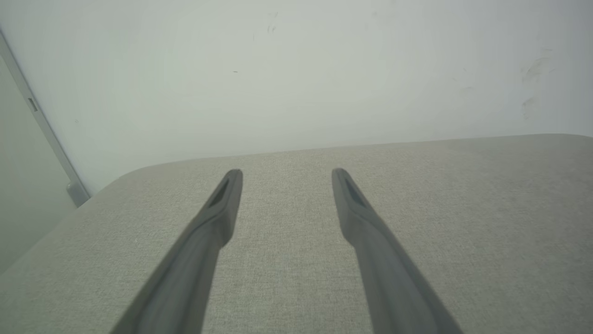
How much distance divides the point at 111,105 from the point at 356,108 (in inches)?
28.27

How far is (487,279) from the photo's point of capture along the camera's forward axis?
0.672ft

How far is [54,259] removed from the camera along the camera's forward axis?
276mm

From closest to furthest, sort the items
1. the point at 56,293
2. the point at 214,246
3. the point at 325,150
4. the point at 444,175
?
the point at 214,246, the point at 56,293, the point at 444,175, the point at 325,150

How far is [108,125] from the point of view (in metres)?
0.671

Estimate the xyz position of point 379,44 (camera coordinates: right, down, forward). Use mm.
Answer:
(212, -296, 574)

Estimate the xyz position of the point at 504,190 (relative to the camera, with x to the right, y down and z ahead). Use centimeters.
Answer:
(29.1, 4.3, 30.6)

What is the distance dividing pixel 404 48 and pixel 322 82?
0.745 feet

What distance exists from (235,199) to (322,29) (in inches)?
22.97

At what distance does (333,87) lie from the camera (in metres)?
0.624

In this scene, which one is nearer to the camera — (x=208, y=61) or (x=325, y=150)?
(x=325, y=150)

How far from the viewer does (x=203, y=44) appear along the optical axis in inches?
22.42

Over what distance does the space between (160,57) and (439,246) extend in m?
0.715

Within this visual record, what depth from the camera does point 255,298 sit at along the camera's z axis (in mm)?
211

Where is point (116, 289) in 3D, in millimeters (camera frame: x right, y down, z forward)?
(-191, 137, 228)

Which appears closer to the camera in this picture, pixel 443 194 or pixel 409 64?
pixel 443 194

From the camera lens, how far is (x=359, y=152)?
459mm

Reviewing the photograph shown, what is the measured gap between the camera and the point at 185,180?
1.370 ft

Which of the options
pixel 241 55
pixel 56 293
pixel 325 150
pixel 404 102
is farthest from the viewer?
pixel 404 102

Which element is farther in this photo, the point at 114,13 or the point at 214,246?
the point at 114,13

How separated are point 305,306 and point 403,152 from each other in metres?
0.344

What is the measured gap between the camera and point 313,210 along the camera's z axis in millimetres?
306

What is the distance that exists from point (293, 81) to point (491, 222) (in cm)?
51.6
